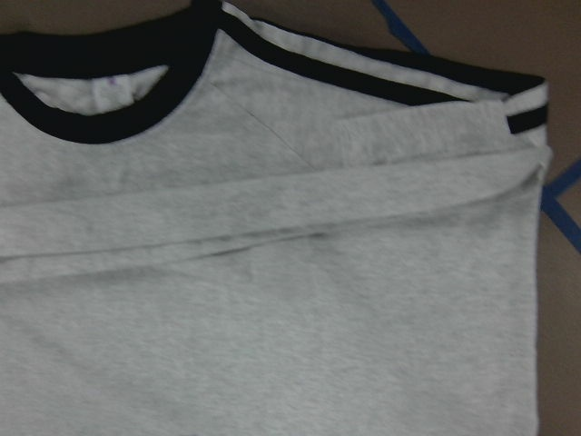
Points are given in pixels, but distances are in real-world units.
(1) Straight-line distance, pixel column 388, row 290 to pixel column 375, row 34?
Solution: 167 millimetres.
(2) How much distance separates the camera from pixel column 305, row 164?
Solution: 279 millimetres.
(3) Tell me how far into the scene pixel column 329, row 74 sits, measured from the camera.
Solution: 268 millimetres.
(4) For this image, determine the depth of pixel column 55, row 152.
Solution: 298 millimetres.
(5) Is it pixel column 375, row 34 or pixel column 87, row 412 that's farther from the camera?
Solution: Pixel column 87, row 412.
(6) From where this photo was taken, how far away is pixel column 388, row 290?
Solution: 287 millimetres.
